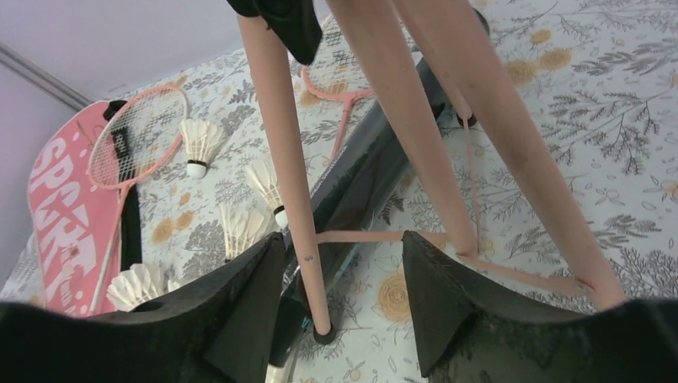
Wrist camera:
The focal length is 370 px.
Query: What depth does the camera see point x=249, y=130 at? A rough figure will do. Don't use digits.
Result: five hundred forty-seven millimetres
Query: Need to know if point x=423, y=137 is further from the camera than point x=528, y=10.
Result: no
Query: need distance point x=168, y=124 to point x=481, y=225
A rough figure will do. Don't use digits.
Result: five hundred sixty-nine millimetres
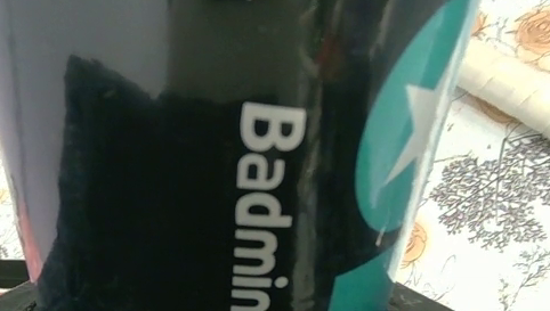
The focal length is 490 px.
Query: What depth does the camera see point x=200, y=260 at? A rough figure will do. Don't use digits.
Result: sixty millimetres
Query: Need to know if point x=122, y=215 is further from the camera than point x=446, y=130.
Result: no
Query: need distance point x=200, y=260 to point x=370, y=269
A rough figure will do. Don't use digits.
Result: twenty-six millimetres
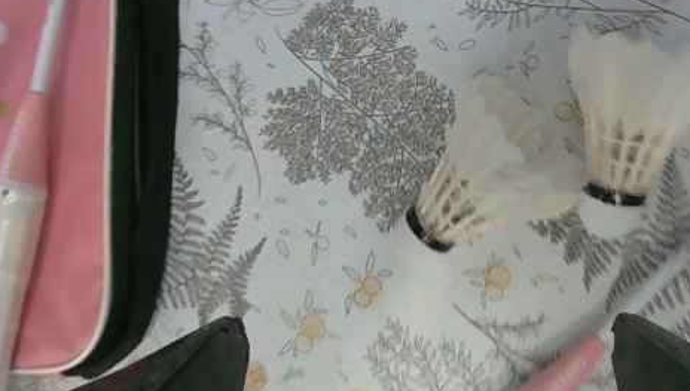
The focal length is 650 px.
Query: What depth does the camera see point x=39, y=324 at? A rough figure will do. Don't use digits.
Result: three hundred thirty-eight millimetres
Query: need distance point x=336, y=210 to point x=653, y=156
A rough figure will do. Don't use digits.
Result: one hundred forty-five millimetres
